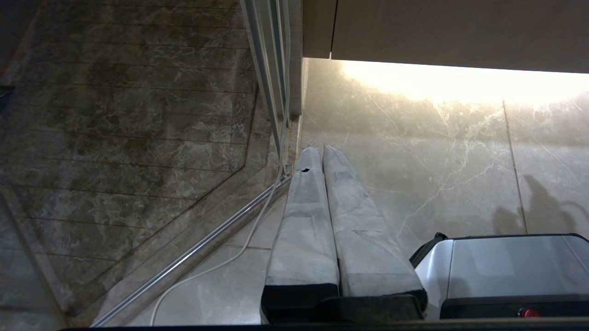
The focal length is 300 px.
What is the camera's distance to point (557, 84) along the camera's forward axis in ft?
2.851

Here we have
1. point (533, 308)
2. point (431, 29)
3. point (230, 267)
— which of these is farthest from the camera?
point (230, 267)

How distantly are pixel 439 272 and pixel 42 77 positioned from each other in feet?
3.828

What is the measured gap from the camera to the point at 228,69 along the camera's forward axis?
0.901 metres

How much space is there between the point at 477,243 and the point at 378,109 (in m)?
0.481

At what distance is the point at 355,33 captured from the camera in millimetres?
585

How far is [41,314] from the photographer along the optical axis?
651 millimetres

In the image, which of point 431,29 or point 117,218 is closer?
point 431,29

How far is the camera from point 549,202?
0.746 m

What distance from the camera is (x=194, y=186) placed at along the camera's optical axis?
0.751 meters

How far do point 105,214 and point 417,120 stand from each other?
0.852 m

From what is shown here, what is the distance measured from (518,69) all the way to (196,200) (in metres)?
0.783

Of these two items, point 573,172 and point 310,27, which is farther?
point 573,172

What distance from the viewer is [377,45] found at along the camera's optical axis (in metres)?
0.611

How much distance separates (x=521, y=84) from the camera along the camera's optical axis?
87.3cm

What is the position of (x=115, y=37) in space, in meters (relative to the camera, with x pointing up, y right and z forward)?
(0.424, -0.571, 0.955)

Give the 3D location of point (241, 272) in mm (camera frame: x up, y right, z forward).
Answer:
(-237, -121, 695)

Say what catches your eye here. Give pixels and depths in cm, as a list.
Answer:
- shower track (193,250): 68.8 cm
